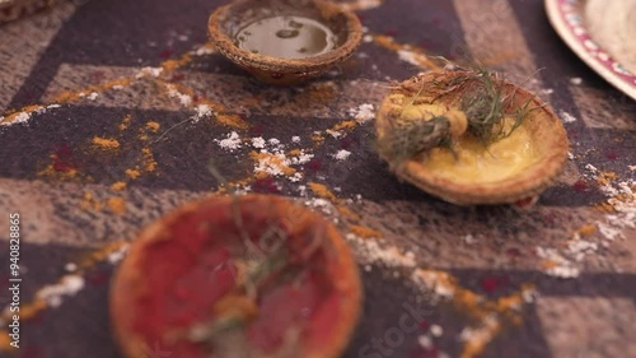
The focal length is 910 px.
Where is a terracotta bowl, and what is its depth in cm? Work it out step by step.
Pixel: (476, 186)
Opposite edges: (379, 117), (562, 166)
Apparent span = sqrt((562 - 379)^2 + (166 - 117)^2) = 189 px
Physical span: about 7.8 cm
Distance from the camera = focal length * physical span / apparent span = 910 * 7.8 / 189 = 37.6 cm
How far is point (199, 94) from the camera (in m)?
0.447
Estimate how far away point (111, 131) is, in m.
0.420
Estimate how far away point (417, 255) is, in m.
0.376
